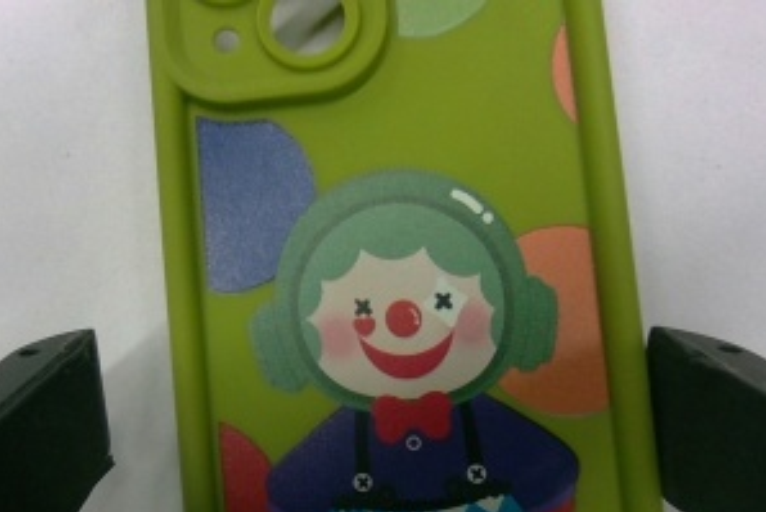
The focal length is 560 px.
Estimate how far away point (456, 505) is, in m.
0.092
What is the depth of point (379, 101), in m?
0.097
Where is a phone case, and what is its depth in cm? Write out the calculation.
Position in the image: (420, 464)
Edge pixels: (170, 327), (634, 289)
Size in pixels = sqrt((634 - 170)^2 + (327 - 289)^2) = 466 px
Physical size: about 7.8 cm
Depth = focal length * physical size / size in pixels = 560 * 7.8 / 466 = 9.4 cm
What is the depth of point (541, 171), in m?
0.095
